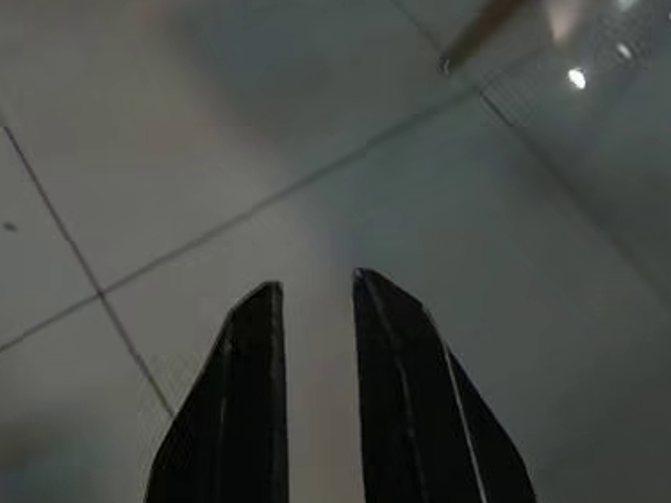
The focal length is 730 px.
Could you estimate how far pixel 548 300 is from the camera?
2.809 feet

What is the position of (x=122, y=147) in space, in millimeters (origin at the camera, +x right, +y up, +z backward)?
(-238, 117, -795)

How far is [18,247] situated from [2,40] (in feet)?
0.87

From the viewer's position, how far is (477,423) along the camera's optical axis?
82 millimetres

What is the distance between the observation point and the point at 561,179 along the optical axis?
36.16 inches

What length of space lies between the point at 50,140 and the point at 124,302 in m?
0.21

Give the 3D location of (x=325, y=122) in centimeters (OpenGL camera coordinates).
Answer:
(-1.2, 15.6, -87.2)

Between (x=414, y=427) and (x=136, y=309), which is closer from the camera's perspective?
(x=414, y=427)

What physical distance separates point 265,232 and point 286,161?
0.10 metres

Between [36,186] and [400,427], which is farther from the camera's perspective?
[36,186]

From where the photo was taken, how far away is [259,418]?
8.1 cm

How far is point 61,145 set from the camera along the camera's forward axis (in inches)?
30.67

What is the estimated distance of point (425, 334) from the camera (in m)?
0.09

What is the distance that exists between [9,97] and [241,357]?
2.642ft

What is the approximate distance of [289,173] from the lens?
2.737 ft

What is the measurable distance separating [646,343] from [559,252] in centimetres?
13.8

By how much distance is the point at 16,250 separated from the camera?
725 millimetres

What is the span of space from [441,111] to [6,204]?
1.721ft

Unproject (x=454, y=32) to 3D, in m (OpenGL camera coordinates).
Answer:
(0.156, 0.290, -0.973)

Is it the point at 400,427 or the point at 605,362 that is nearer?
the point at 400,427

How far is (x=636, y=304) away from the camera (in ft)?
2.90
